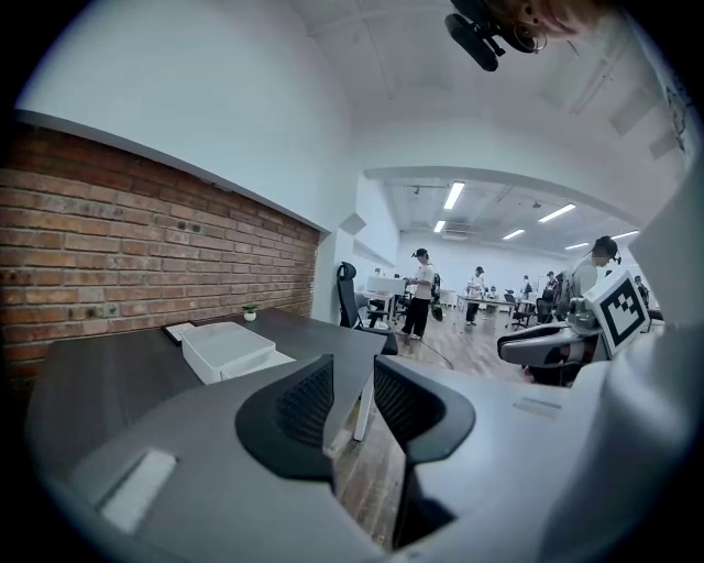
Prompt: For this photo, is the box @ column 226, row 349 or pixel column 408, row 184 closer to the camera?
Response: box @ column 226, row 349

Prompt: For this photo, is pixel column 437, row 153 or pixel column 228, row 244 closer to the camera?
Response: pixel column 228, row 244

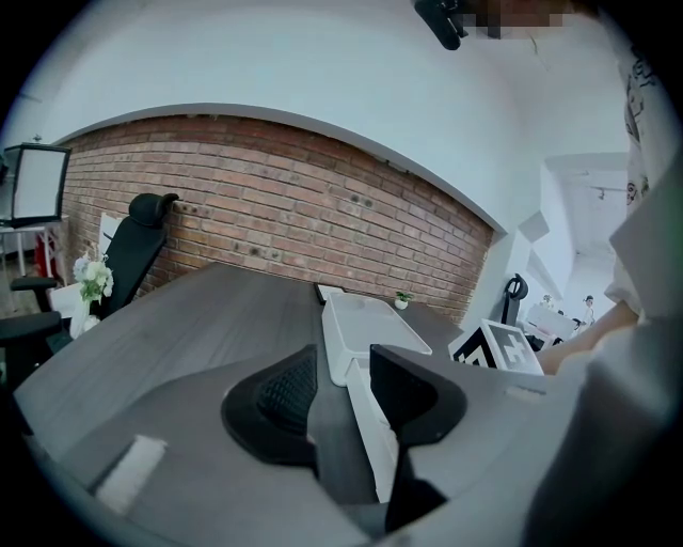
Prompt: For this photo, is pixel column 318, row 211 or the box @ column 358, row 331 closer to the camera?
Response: box @ column 358, row 331

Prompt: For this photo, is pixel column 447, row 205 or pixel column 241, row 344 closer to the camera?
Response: pixel column 241, row 344

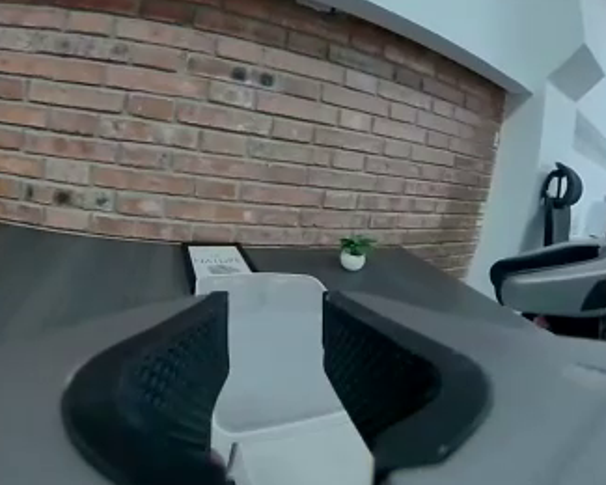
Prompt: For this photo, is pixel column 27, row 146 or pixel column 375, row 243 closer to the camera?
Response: pixel column 27, row 146

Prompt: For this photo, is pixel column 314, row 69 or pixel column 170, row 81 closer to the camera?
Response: pixel column 170, row 81

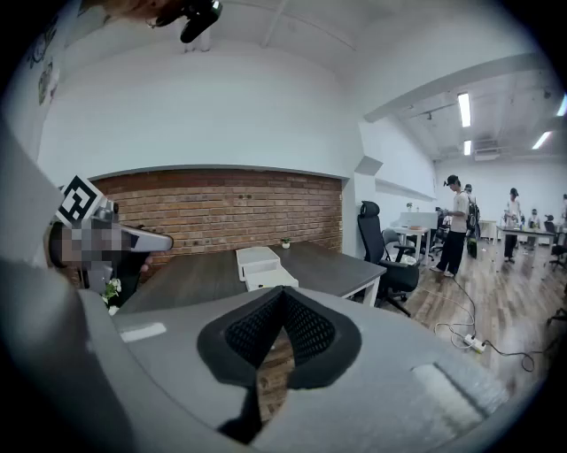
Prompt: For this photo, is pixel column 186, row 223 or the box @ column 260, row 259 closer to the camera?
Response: box @ column 260, row 259

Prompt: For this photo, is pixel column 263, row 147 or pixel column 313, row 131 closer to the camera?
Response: pixel column 263, row 147

